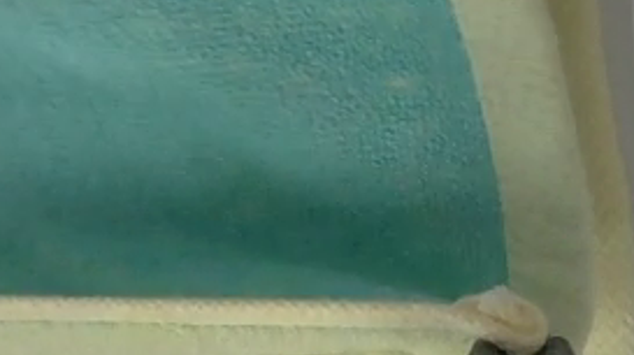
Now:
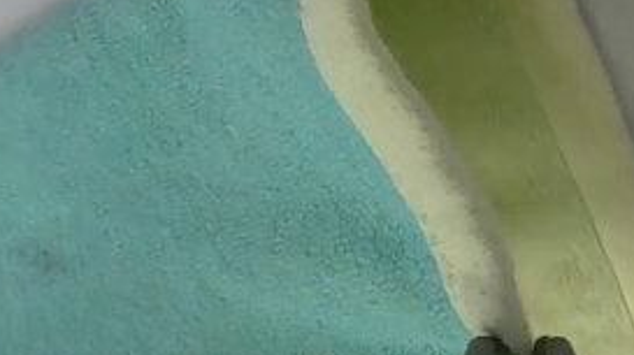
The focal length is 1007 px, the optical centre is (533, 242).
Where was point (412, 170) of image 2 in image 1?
moved
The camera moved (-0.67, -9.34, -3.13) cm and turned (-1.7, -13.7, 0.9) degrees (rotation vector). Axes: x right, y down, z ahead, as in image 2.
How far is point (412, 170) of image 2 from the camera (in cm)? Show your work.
In image 1: it moved, so can't triangulate
Estimated depth ≈ 15.4 cm
